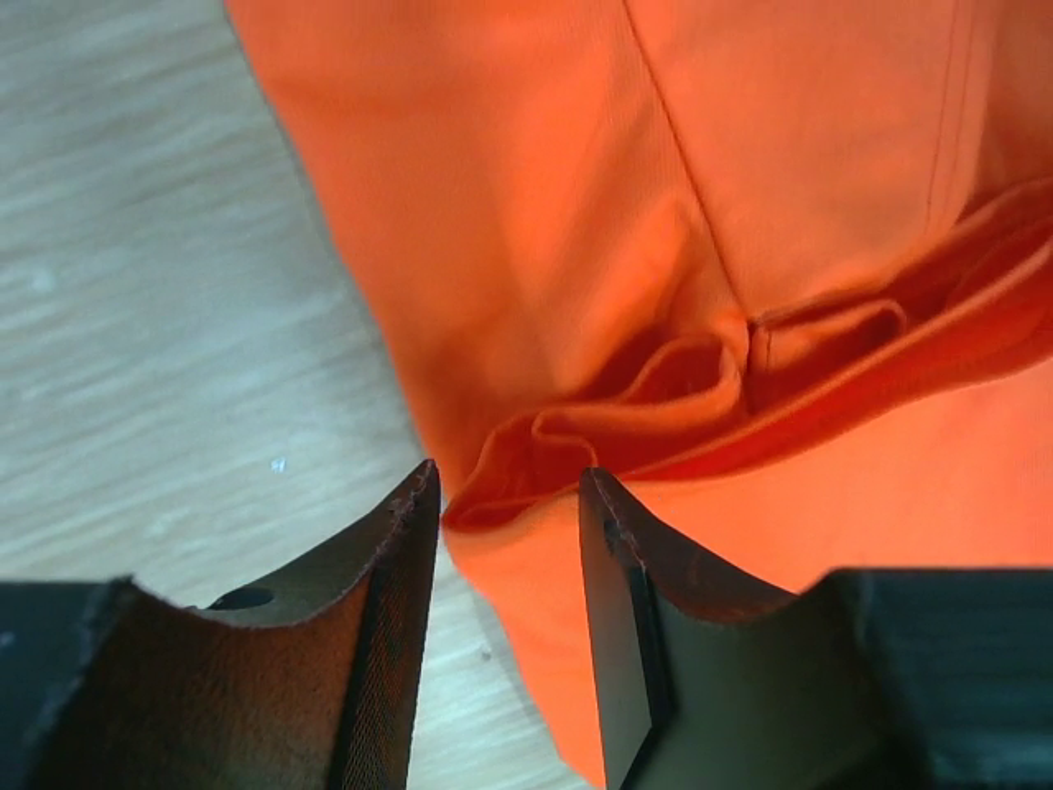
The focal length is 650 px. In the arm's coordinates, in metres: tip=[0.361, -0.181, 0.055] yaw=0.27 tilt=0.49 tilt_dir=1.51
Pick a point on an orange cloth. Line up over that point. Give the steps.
Orange cloth: at (718, 250)
Going straight down, the gripper lands at: (500, 435)
Gap right in the image ≈ 0.052 m
Gap up in the image ≈ 0.048 m
Image right, in the arm's axes = (cos(yaw), sin(yaw)) = (cos(0.27), sin(0.27)) = (0.964, 0.267)
Image up, in the arm's axes = (-sin(yaw), cos(yaw)) = (-0.267, 0.964)
Move = gap right × image right + gap up × image up = 0.052 × (0.964, 0.267) + 0.048 × (-0.267, 0.964) = (0.037, 0.060) m
Goal = tip + move = (0.361, -0.181) + (0.037, 0.060) = (0.398, -0.121) m
Length of the move = √(0.037² + 0.060²) = 0.070 m
Already lined up (within 0.02 m)? 0.070 ≥ 0.02, so no
